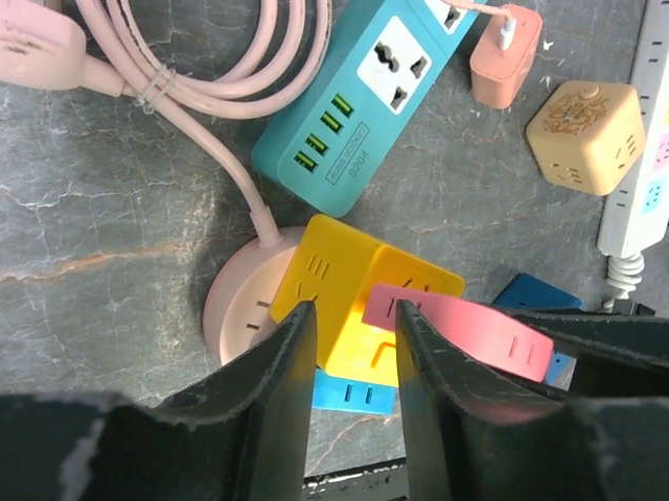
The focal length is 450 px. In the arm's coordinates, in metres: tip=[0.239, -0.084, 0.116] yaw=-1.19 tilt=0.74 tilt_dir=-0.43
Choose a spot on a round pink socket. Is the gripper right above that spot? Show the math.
Round pink socket: pixel (239, 304)
Where the gripper would land: (239, 219)
Offset right in the image ~ -0.011 m
Offset up in the image ~ -0.040 m
Image right, in the arm's axes = (cos(yaw), sin(yaw)) = (cos(-1.19), sin(-1.19)) = (0.372, -0.928)
Image up, in the arm's axes = (-sin(yaw), cos(yaw)) = (0.928, 0.372)
Move = offset right * image right + offset up * image up = -0.011 * (0.372, -0.928) + (-0.040) * (0.928, 0.372) = (-0.041, -0.005) m
New position = tip + move = (0.239, -0.084) + (-0.041, -0.005) = (0.198, -0.089) m
Distance to move = sqrt((-0.041)**2 + (-0.005)**2) = 0.041 m
Lined up (within 0.02 m)? 0.041 >= 0.02, so no
